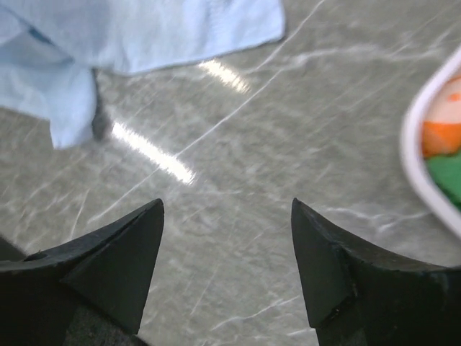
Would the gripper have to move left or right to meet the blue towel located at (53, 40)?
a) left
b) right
a)
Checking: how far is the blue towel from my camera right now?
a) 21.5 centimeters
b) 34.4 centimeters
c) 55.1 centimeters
b)
